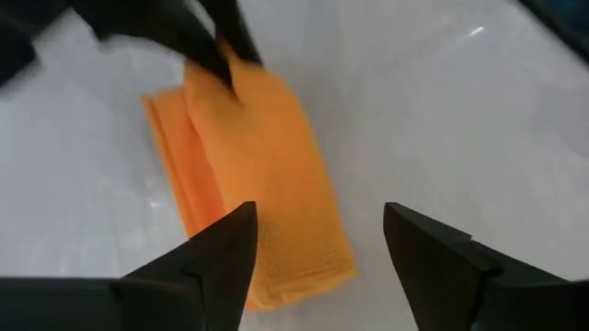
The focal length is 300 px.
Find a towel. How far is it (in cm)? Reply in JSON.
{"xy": [236, 142], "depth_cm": 15.3}
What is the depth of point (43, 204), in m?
0.20
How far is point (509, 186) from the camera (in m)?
0.15
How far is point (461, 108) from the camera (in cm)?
17.2
